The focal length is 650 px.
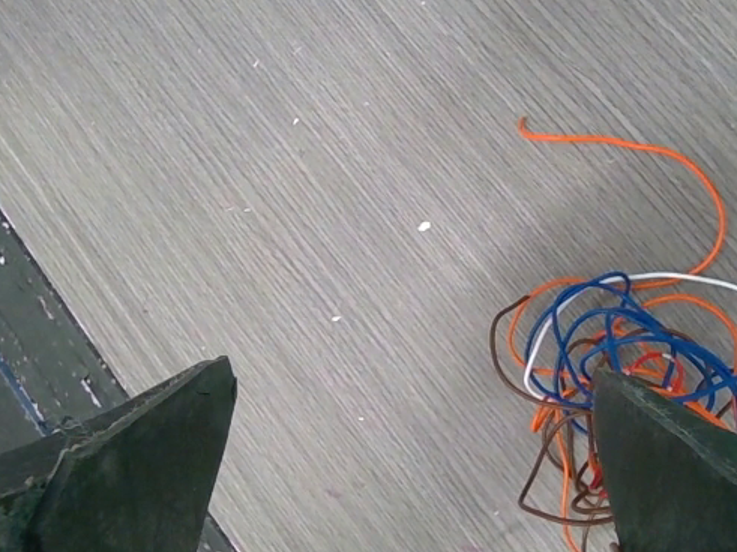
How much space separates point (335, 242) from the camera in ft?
1.02

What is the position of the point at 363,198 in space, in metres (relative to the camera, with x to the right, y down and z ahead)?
(-0.001, -0.035, 0.303)

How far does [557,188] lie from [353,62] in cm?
11.0

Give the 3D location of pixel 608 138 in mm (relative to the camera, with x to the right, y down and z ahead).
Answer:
(98, -56, 260)

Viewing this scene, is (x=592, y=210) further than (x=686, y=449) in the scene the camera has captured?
Yes

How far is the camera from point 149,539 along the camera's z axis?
0.353 feet

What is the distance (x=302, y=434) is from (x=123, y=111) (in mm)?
191

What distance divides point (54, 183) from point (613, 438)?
0.34 meters

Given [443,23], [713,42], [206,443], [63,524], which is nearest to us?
[63,524]

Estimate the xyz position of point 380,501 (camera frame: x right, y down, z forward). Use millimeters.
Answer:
(6, 110, 311)

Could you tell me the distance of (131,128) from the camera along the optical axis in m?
0.35

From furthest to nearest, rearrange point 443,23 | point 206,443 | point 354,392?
point 354,392 > point 443,23 > point 206,443

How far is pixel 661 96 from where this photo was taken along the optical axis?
25.1cm

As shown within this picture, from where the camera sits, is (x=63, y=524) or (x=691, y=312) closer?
(x=63, y=524)

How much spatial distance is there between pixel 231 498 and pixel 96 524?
0.27m

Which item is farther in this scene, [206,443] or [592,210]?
[592,210]

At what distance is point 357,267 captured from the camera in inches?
12.09

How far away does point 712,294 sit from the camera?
0.814 feet

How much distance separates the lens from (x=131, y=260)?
0.36 meters

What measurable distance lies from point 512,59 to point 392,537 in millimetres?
227

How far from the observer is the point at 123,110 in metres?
0.35

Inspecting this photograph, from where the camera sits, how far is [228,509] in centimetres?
34.5
